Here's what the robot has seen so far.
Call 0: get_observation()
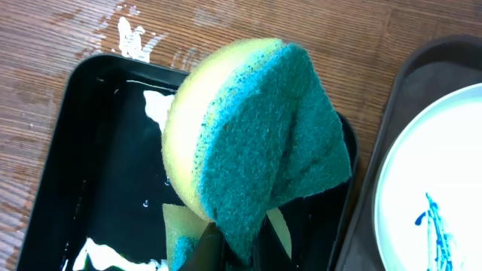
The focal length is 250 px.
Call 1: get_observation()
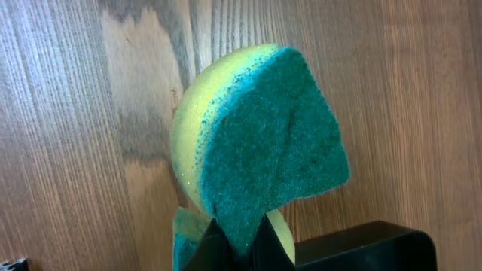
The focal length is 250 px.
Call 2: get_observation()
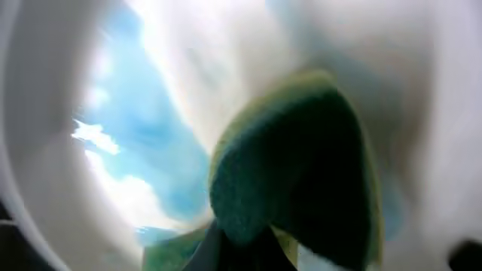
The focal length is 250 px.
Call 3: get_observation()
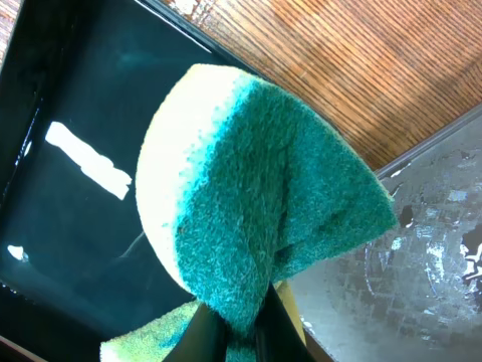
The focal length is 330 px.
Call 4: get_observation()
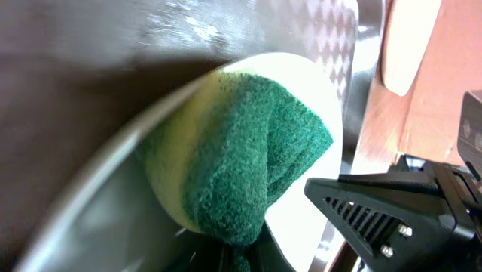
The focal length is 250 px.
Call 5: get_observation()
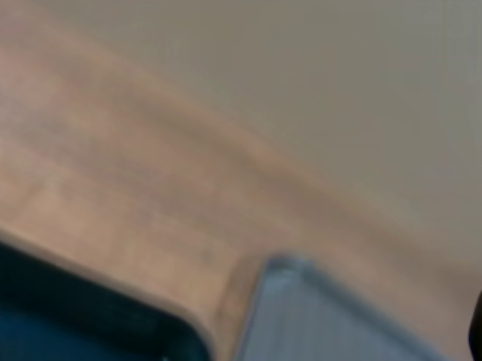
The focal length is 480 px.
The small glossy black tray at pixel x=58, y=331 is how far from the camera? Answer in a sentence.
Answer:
Looking through the camera, the small glossy black tray at pixel x=58, y=331 is about 11 in away.
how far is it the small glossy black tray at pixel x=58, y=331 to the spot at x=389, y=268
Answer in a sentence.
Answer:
The distance from the small glossy black tray at pixel x=58, y=331 to the spot at x=389, y=268 is 16 in.
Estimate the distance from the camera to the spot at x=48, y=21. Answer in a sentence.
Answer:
From the lens, the spot at x=48, y=21 is about 22 in away.
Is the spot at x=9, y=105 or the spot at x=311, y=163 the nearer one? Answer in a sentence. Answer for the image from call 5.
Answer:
Comparing how far the spot at x=9, y=105 and the spot at x=311, y=163 are from the camera, the nearer is the spot at x=9, y=105.
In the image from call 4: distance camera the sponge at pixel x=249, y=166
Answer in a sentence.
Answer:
The sponge at pixel x=249, y=166 has a depth from the camera of 3 in.
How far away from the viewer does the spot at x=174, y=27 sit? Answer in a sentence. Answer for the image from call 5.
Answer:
The estimated depth of the spot at x=174, y=27 from the camera is 22 in.
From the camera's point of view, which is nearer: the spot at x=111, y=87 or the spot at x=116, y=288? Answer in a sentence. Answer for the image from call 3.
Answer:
Measured from the camera, the closer of the spot at x=111, y=87 and the spot at x=116, y=288 is the spot at x=111, y=87.
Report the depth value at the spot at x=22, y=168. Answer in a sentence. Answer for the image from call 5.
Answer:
The camera sees the spot at x=22, y=168 at a depth of 14 in.
